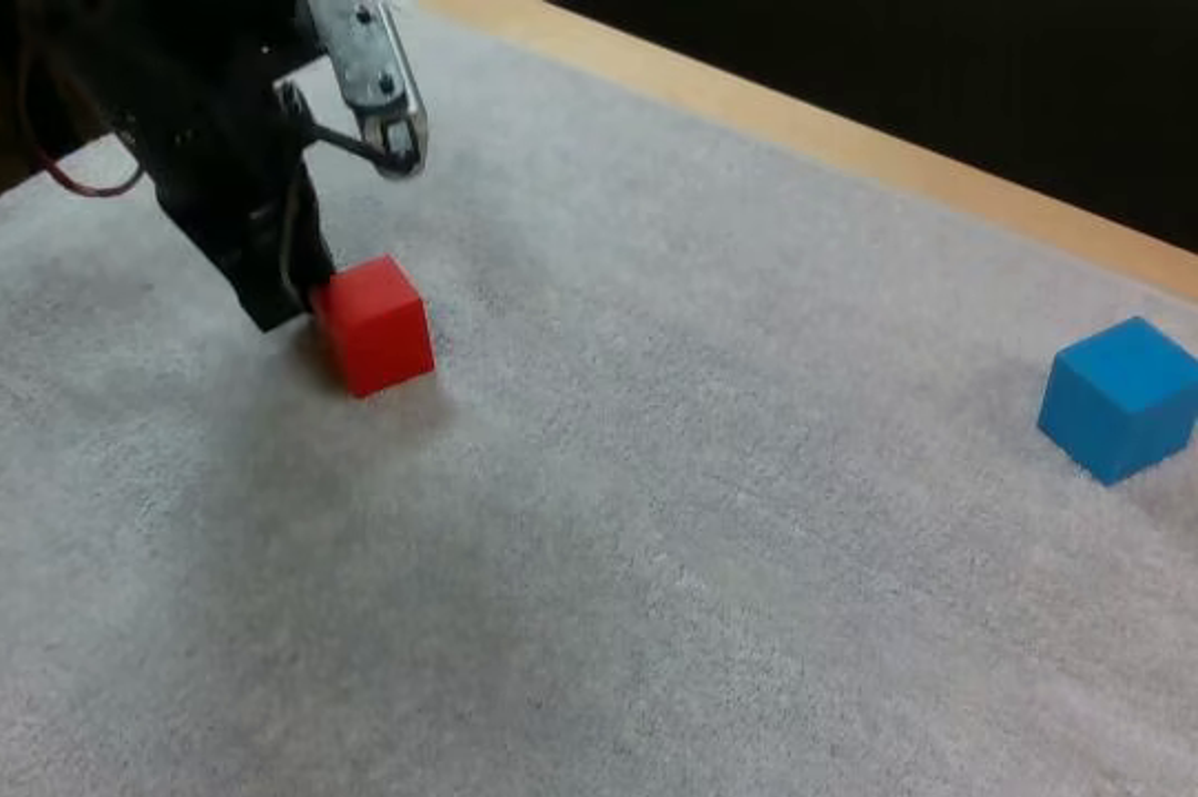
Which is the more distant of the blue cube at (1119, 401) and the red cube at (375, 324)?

The more distant is the red cube.

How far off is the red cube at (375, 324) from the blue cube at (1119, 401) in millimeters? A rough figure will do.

Approximately 293 millimetres.

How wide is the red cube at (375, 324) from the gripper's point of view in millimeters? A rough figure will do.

Looks like 45 millimetres.

